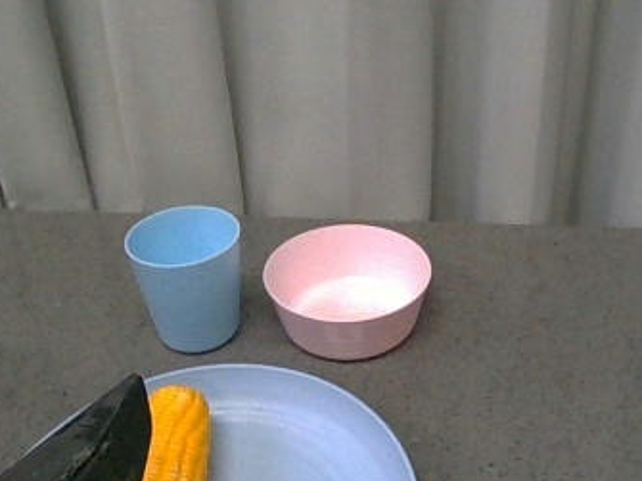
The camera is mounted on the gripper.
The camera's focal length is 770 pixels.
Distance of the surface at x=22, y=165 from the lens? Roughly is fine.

28 inches

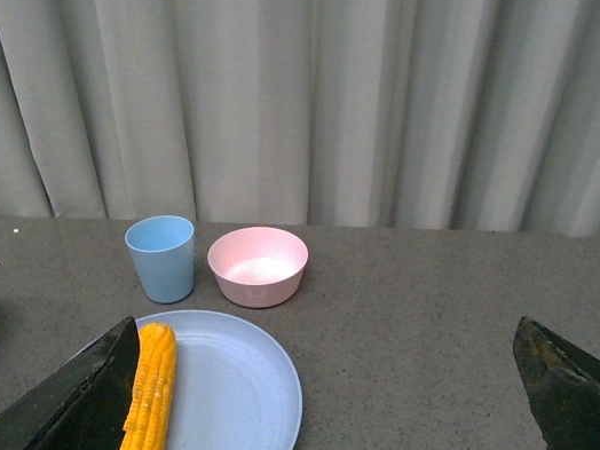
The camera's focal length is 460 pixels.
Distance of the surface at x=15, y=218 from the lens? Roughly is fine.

28 inches

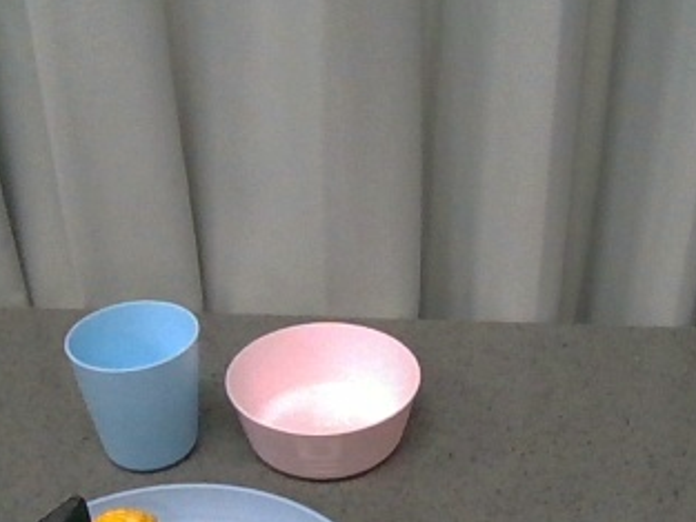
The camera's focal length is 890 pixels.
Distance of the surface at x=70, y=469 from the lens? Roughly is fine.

21 inches

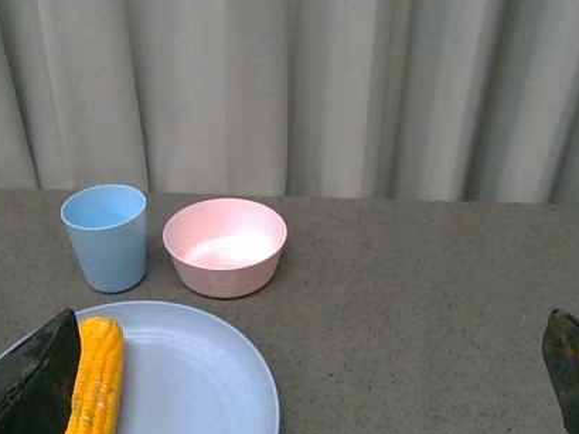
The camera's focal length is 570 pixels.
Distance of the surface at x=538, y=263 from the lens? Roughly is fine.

23 inches

